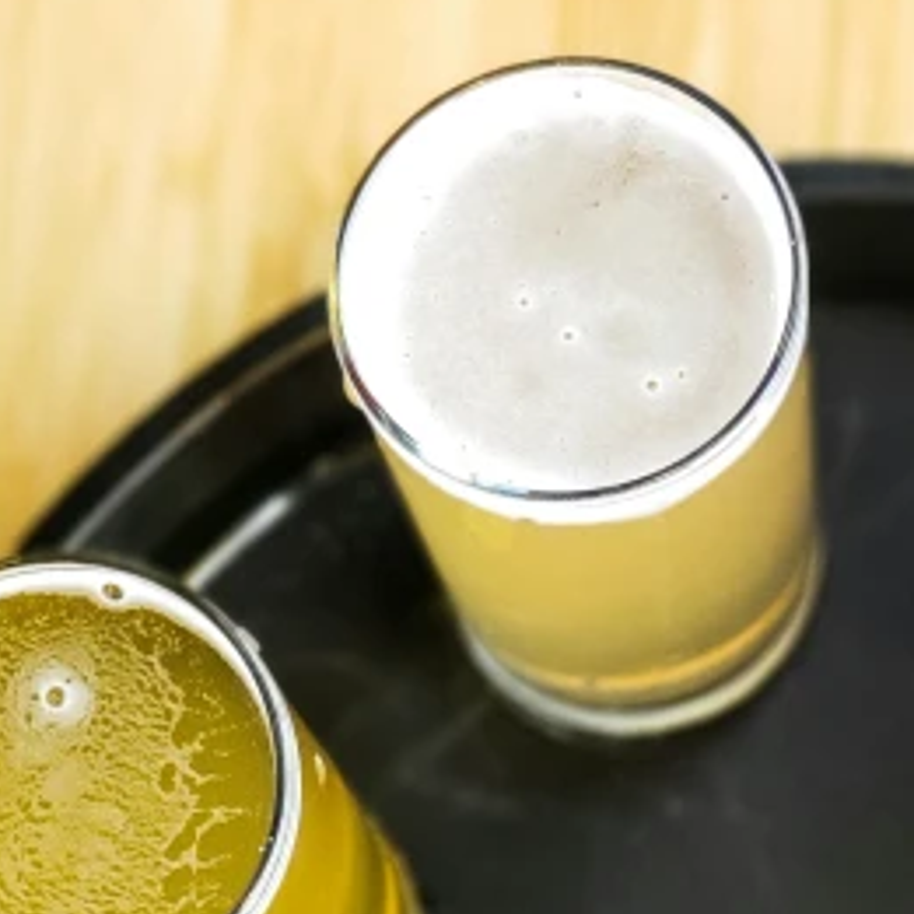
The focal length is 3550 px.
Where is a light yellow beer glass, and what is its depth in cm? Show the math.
Location: (593, 390)
Edges: (516, 68), (670, 726)
Size in the image = √((670 - 516)² + (726 - 68)²) = 676 px
Actual size ≈ 8.5 cm
Distance from the camera = focal length × actual size / size in the image = 3550 × 8.5 / 676 = 44.6 cm
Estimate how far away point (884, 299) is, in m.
0.502
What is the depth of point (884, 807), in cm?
49.4
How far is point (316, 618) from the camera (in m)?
0.502
